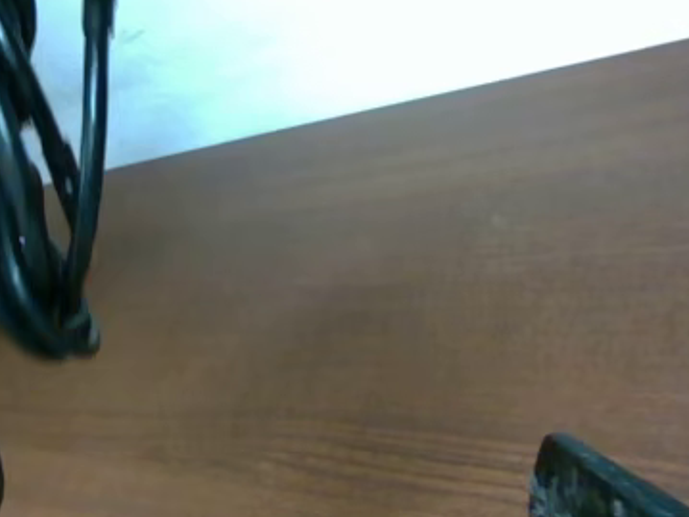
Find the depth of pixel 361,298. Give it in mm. 517 mm
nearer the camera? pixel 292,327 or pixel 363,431 pixel 363,431
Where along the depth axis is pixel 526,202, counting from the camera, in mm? 517 mm
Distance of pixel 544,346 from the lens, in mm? 425 mm
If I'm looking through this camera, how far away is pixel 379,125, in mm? 673 mm
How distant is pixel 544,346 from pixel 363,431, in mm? 132 mm
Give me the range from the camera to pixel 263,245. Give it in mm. 618 mm
